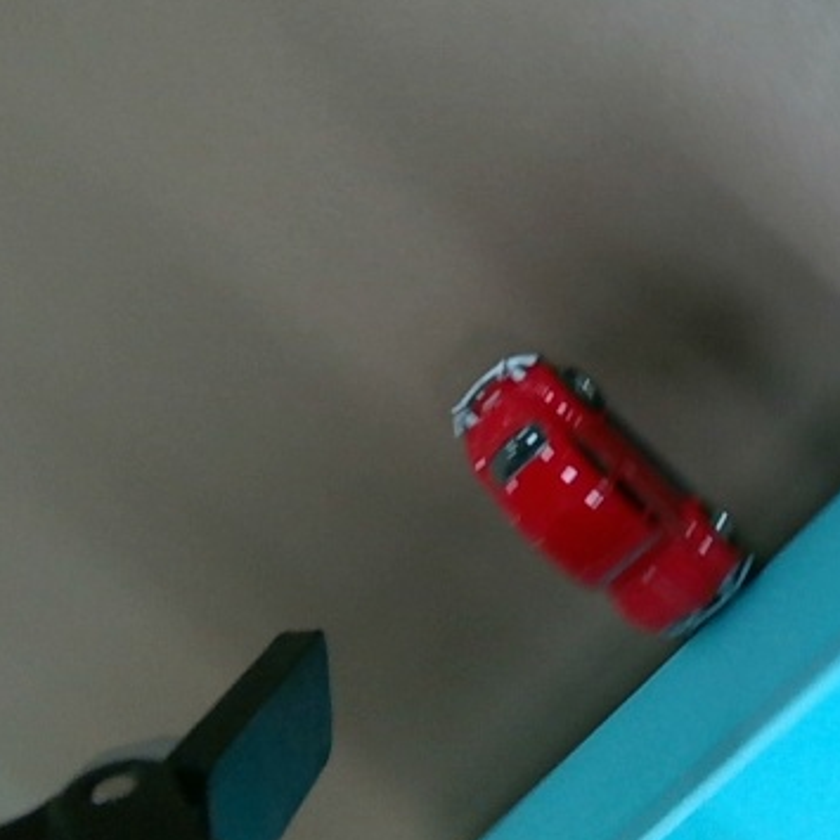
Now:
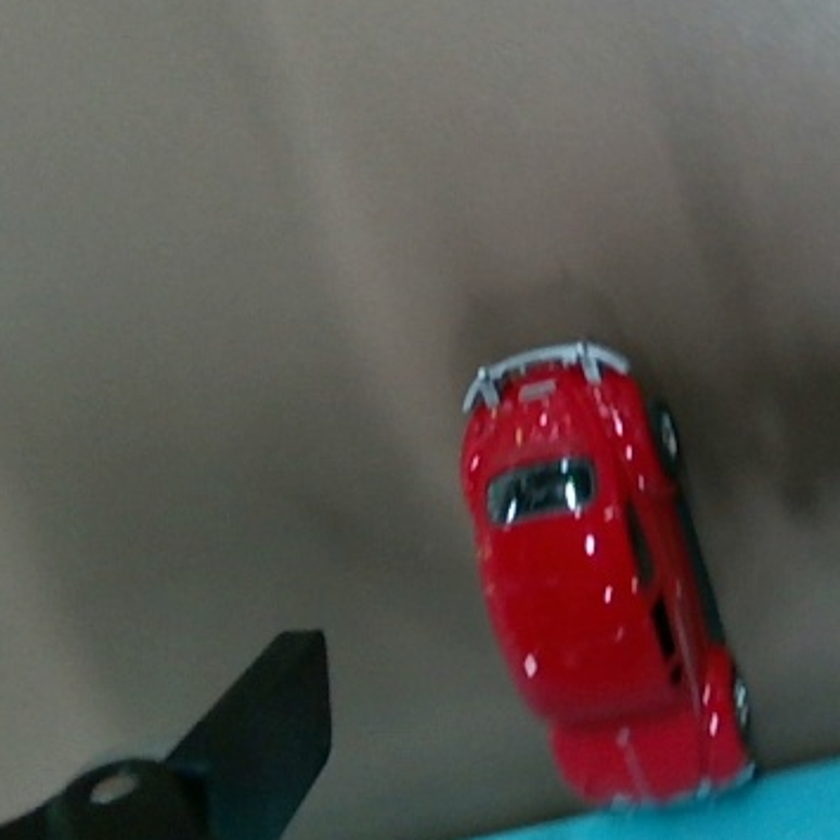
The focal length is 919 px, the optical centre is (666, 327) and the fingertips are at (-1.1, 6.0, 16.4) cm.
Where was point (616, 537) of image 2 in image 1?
[577, 461]
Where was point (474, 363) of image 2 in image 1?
[451, 403]
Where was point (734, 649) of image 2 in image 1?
[702, 495]
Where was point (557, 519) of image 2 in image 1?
[536, 467]
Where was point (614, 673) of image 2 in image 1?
[615, 540]
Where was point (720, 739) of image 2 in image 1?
[713, 551]
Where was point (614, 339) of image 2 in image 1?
[528, 339]
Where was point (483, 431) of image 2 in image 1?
[474, 444]
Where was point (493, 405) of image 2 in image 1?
[473, 423]
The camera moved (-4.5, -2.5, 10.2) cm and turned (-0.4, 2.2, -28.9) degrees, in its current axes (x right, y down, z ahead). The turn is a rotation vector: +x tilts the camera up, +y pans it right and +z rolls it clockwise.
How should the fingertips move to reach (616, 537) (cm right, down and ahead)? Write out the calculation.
Match in image 1: (577, 461)
Lens distortion: small
Without the rotation = (577, 461) rotated by (0.4, -2.2, 28.9) degrees = (490, 387)
Shift in y = 387 − 537 = -150 px
Pixels from centre = 387 − 327 = 60 px
Depth = (focal length × move down − pixels from centre × move ahead) / shift = (919 × (-2.5) − 60 × 10.2) / (-150) = (-2297.5 − 612) / (-150) = -2909.5 / (-150) = 19.4 cm
Right of the camera = (x − centre x) × depth / focal length = (616 − 666) × 19.4 / 919 = -1.1 cm
Down from the camera = (y − centre y) × depth / focal length = (537 − 327) × 19.4 / 919 = 4.4 cm
From the fingertips = (right, down, depth) − fingertips = (-1.1, 4.4, 19.4) − (-1.1, 6.0, 16.4) = (0.0, -1.6, 3.0) cm
Between the fingers? no
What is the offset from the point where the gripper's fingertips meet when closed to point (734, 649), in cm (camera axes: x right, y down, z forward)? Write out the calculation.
Match in image 1: (702, 495)
Lens distortion: small
Without the rotation = (702, 495) rotated by (0.4, -2.2, 28.9) degrees = (584, 477)
Shift in y = 477 − 649 = -172 px
Pixels from centre = 477 − 327 = 150 px
Depth = (focal length × move down − pixels from centre × move ahead) / shift = (919 × (-2.5) − 150 × 10.2) / (-172) = (-2297.5 − 1530) / (-172) = -3827.5 / (-172) = 22.3 cm
Right of the camera = (x − centre x) × depth / focal length = (734 − 666) × 22.3 / 919 = 1.7 cm
Down from the camera = (y − centre y) × depth / focal length = (649 − 327) × 22.3 / 919 = 7.8 cm
From the fingertips = (right, down, depth) − fingertips = (1.7, 7.8, 22.3) − (-1.1, 6.0, 16.4) = (2.8, 1.8, 5.9) cm
Between the fingers? no
